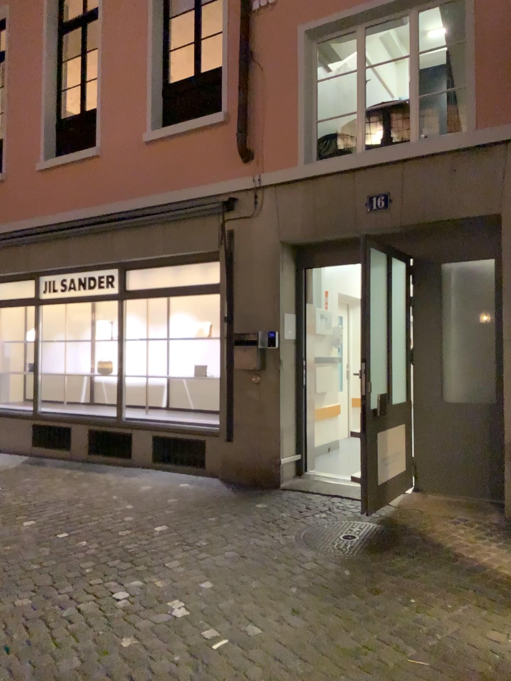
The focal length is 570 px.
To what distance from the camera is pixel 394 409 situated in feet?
15.0

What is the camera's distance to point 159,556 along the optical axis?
146 inches

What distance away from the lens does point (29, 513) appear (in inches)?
185

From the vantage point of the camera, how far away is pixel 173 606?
3004 millimetres

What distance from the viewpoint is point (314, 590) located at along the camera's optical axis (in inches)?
124

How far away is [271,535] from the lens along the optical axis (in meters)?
4.09

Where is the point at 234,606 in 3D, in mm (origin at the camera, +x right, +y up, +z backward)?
(-107, -1442, -2996)

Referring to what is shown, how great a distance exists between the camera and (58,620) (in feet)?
9.47

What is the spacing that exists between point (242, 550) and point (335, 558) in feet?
2.03

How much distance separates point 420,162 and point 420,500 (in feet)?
9.57

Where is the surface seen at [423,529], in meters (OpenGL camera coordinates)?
(1.24, -1.44, -4.16)

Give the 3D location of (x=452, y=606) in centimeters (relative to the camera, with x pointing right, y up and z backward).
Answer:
(102, -141, -293)

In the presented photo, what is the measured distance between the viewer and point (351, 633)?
2693mm

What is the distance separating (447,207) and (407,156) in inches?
23.6

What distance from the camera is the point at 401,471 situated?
4.84m
